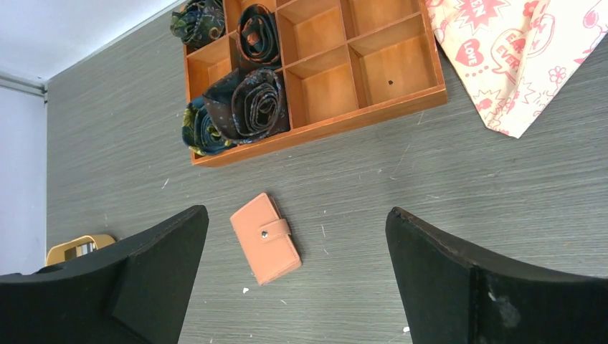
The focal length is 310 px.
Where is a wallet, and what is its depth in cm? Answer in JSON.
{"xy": [260, 227], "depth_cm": 41.5}
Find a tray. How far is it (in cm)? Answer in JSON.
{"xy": [360, 71], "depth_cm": 37.7}
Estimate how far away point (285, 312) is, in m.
0.415
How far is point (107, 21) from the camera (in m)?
0.618
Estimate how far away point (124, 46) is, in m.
0.640
